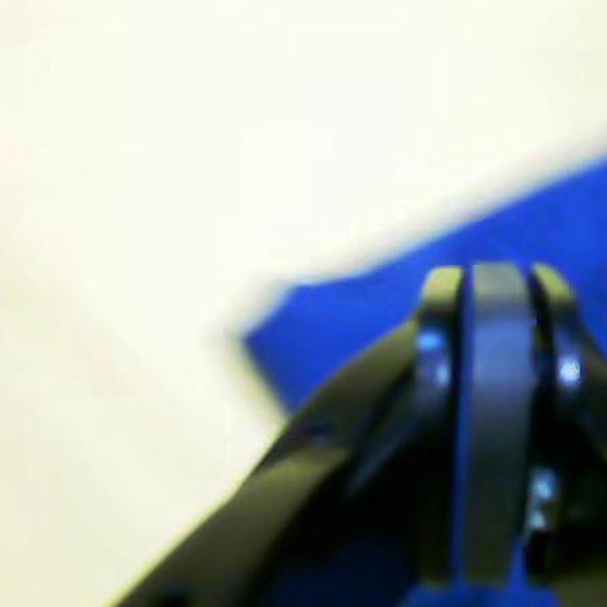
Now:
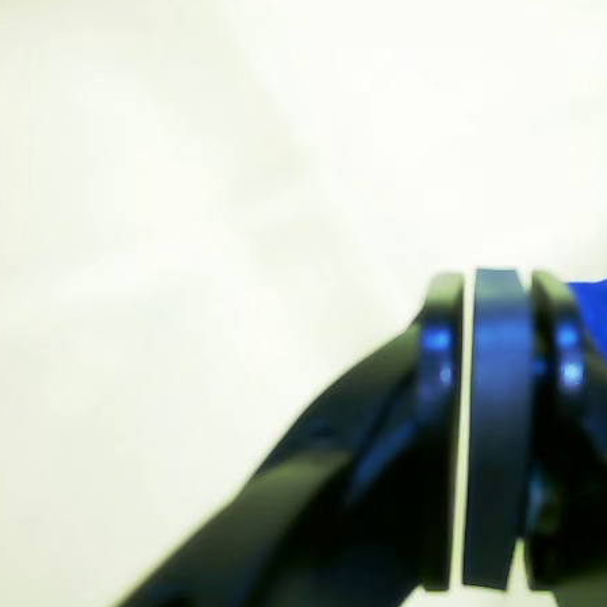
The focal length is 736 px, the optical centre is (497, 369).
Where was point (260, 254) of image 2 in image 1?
out of view
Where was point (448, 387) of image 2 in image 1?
on the gripper
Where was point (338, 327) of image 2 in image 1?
out of view
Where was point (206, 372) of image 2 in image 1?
out of view
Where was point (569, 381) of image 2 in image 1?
on the gripper
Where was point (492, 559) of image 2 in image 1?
on the gripper
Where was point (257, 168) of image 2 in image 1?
out of view
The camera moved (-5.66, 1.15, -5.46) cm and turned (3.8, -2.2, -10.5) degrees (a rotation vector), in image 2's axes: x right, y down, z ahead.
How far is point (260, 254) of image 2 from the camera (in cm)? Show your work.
Same point in image 1: out of view, so can't triangulate
Depth by eye ≈ 19.9 cm
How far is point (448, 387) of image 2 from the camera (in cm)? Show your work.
Same point in image 1: it moves with the camera, so can't triangulate
Depth by eye ≈ 9.3 cm
